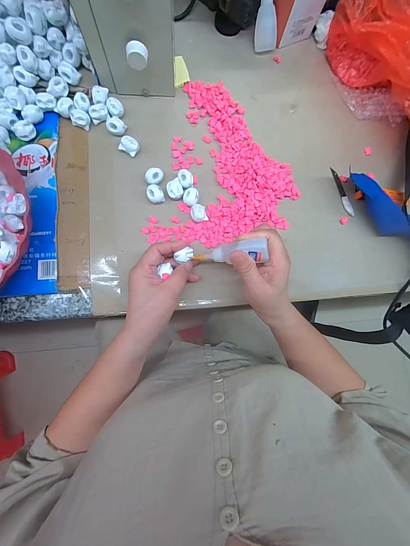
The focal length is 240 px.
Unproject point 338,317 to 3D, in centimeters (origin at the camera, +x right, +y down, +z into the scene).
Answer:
(52.8, 17.7, 95.2)

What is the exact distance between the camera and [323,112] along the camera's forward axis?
38.8 centimetres

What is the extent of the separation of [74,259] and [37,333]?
95.4 cm

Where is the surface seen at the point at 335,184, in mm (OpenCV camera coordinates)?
(204, -139, 376)

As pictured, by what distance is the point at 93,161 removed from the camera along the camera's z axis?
0.347m

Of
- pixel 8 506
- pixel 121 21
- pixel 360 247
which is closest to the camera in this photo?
pixel 8 506

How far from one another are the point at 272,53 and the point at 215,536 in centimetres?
59.2

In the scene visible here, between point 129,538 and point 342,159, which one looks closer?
point 129,538

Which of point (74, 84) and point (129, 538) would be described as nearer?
point (129, 538)

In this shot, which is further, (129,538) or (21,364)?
(21,364)

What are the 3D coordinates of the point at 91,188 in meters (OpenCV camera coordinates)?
(-0.161, -0.121, 0.342)

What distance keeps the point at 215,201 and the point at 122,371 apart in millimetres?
257

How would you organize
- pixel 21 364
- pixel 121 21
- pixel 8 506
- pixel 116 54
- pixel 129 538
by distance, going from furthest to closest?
pixel 21 364 > pixel 116 54 > pixel 121 21 > pixel 8 506 > pixel 129 538

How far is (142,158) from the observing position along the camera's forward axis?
1.151ft

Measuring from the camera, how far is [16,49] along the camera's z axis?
302 mm

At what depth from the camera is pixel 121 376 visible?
0.277 m

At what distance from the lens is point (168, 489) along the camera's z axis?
172 mm

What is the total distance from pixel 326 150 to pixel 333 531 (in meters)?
0.440

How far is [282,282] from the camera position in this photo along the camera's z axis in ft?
0.899

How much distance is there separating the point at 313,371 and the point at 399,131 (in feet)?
1.333

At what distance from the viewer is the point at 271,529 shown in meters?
0.146

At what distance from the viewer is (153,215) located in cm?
34.0

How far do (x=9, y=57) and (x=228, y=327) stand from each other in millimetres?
507
